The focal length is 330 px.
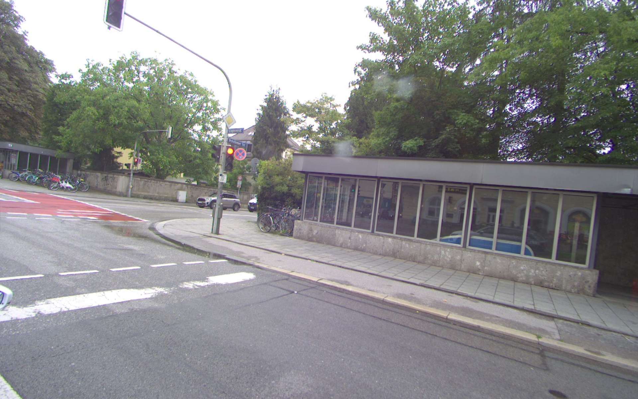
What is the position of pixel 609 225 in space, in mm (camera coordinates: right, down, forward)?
(9526, 541, 10812)

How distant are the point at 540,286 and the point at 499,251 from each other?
125 centimetres

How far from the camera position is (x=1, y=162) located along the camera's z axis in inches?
1177

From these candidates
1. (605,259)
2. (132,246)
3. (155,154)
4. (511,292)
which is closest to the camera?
(511,292)

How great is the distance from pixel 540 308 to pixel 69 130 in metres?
34.9

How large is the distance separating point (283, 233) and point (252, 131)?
1859 inches

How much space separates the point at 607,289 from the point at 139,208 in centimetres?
2086

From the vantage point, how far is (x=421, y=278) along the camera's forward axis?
782cm

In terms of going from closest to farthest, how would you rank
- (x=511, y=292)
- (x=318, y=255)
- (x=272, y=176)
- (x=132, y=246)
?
(x=511, y=292) → (x=132, y=246) → (x=318, y=255) → (x=272, y=176)

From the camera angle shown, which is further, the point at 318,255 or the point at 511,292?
the point at 318,255

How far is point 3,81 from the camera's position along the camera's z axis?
116 feet

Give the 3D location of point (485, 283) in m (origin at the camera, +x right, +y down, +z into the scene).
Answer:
(4.05, 1.77, 8.03)

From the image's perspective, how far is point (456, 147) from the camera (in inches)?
425

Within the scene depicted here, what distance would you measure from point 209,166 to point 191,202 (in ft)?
13.2

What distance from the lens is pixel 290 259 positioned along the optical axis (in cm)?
871

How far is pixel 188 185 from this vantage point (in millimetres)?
33036

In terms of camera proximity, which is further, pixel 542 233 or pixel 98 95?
pixel 98 95

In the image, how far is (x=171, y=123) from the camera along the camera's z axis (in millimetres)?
30039

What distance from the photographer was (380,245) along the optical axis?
10669mm

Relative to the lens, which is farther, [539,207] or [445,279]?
[539,207]

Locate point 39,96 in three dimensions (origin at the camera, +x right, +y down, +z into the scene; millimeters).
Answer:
(-32182, -12302, 37516)

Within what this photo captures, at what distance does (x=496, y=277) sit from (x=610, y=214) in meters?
5.37

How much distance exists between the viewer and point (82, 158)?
32351 millimetres
